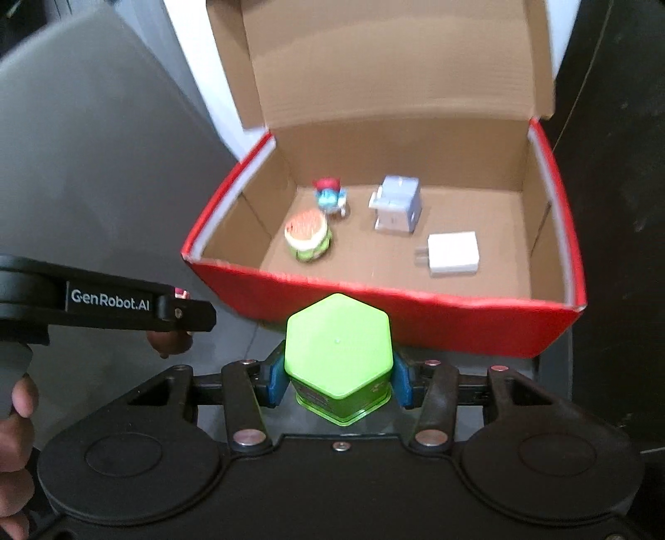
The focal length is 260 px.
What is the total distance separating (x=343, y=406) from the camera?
0.327 ft

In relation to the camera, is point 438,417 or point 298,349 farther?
point 298,349

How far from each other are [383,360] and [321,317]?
37mm

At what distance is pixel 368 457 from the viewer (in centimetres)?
4.7

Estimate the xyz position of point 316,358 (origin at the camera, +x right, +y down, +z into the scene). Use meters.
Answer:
(-0.010, 0.032, 0.107)

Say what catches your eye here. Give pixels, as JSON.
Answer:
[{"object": "lid", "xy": [395, 54]}, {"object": "brown figurine", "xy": [168, 347]}]

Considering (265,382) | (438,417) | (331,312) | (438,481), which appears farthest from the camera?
(331,312)

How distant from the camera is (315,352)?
10.9cm

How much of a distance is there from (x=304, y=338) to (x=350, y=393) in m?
0.034

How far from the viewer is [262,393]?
0.088m

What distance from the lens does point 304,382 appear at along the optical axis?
10.0 centimetres

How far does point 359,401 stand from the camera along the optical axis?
10.5cm

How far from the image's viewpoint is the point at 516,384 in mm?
71

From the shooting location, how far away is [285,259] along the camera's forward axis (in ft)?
0.972

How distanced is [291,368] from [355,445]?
58mm

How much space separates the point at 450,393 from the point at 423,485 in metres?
0.038

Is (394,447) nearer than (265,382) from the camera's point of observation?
Yes

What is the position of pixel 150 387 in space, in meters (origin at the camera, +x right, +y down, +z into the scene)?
(-0.066, 0.037, 0.067)
